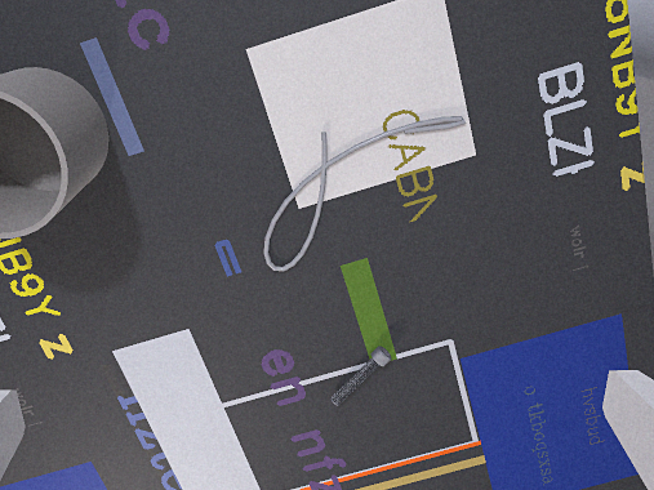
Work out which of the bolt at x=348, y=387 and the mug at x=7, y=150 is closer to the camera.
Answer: mug
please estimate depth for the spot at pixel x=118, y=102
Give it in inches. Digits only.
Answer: 14.4
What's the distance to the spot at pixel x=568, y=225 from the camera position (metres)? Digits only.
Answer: 0.411
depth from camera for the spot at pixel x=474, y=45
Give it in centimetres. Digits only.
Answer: 36.7
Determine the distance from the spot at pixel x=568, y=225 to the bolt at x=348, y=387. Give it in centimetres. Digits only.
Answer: 18.0
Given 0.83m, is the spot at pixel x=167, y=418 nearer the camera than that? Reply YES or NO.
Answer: YES
